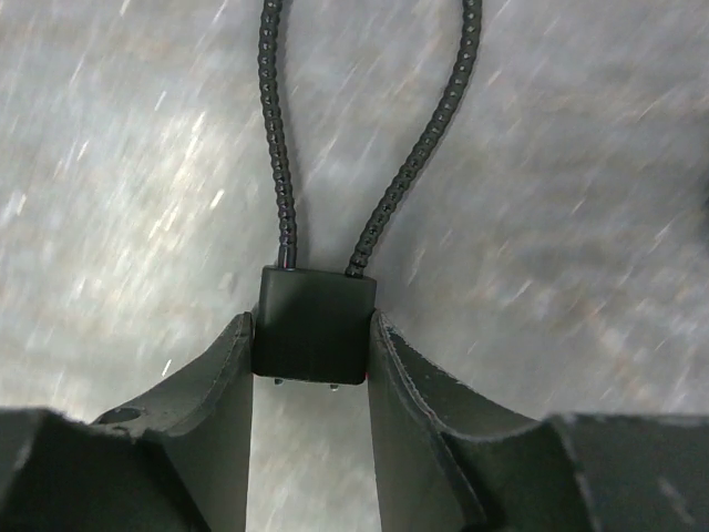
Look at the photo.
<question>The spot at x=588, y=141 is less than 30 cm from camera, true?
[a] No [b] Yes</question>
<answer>b</answer>
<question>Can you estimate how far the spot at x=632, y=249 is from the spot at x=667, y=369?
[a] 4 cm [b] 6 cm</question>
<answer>a</answer>
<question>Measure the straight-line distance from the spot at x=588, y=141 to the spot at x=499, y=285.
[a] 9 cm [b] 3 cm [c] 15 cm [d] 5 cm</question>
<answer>d</answer>
